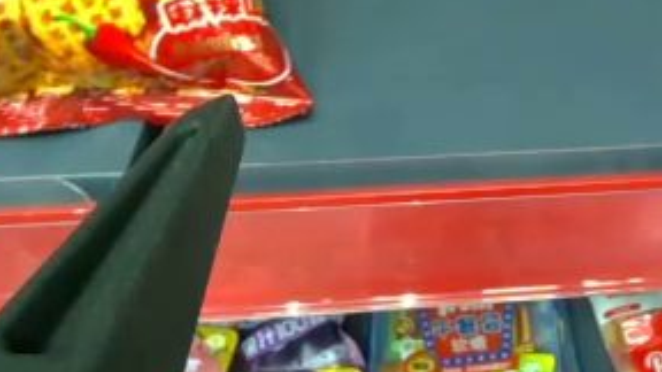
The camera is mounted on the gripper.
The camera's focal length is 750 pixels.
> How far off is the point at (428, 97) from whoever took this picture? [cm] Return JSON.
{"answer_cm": 26.3}
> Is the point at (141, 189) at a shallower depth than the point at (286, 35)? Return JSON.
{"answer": true}
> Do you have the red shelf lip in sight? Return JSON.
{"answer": true}
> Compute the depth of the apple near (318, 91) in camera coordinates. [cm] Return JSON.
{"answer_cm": null}
